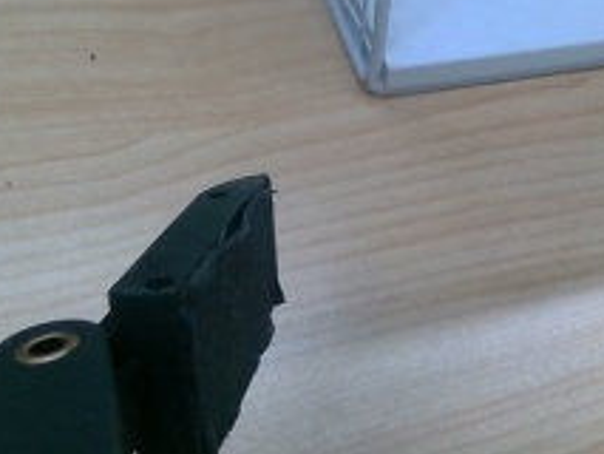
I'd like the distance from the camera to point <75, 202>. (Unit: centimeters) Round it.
18 centimeters
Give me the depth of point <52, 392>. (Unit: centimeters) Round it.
7 centimeters
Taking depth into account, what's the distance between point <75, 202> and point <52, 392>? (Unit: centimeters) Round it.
13 centimeters
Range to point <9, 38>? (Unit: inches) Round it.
9 inches
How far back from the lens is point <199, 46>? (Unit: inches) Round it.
9 inches
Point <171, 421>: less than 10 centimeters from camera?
yes
